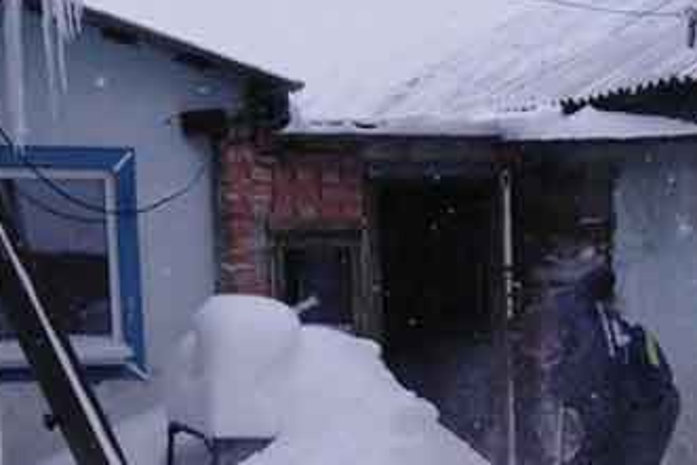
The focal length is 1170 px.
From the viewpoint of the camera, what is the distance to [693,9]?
28.5 feet

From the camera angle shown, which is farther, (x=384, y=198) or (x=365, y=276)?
(x=384, y=198)

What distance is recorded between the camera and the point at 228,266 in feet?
26.8

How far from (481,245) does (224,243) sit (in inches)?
89.3

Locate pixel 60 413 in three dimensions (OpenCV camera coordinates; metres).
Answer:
(-1.32, 0.84, 5.49)

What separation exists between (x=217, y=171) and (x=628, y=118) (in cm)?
286

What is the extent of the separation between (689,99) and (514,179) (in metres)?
1.66

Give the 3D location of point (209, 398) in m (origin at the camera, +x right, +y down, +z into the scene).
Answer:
(-0.78, 0.94, 6.64)

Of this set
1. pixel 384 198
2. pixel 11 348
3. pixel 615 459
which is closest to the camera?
pixel 615 459

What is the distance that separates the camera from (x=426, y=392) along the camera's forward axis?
1010 centimetres

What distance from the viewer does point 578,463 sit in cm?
598

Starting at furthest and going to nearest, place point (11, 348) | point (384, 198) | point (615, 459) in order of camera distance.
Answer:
point (384, 198), point (11, 348), point (615, 459)

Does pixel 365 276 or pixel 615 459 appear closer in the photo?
pixel 615 459

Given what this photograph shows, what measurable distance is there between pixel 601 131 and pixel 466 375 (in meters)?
2.64

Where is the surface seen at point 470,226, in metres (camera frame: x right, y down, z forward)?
(1.01, -0.05, 9.68)

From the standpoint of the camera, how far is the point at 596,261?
8.68 m

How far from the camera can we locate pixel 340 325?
871 cm

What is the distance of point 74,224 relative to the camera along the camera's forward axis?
806 centimetres

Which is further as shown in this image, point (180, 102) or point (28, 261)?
point (180, 102)

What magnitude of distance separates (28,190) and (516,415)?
159 inches

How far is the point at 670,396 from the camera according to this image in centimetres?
593

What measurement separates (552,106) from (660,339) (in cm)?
207

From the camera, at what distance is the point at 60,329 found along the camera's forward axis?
6.03 m
